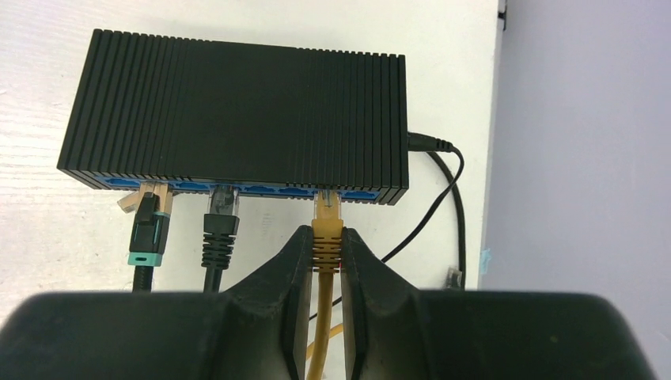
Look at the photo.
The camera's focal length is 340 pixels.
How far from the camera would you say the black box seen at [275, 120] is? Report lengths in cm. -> 13.8
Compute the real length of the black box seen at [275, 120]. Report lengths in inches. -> 5.1
